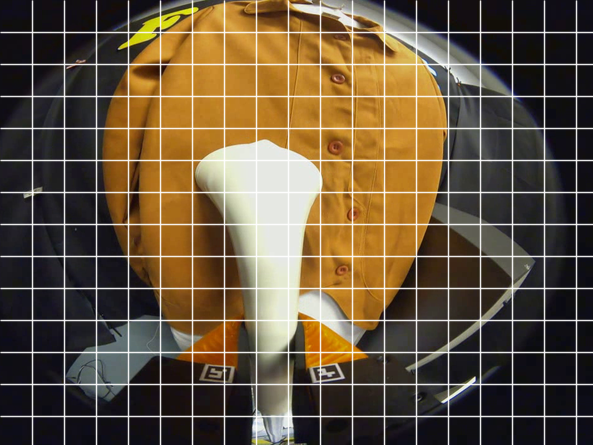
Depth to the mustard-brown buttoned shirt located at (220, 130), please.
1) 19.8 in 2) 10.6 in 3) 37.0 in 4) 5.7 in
4

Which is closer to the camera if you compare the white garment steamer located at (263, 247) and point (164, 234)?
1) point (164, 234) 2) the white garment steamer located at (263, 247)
2

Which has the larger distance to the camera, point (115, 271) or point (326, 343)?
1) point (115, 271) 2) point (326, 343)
1

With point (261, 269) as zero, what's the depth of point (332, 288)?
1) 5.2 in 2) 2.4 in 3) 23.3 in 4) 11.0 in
1

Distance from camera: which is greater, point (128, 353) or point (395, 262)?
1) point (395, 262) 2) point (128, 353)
2

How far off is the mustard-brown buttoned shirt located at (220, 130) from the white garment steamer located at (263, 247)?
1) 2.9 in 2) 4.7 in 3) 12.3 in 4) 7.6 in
2

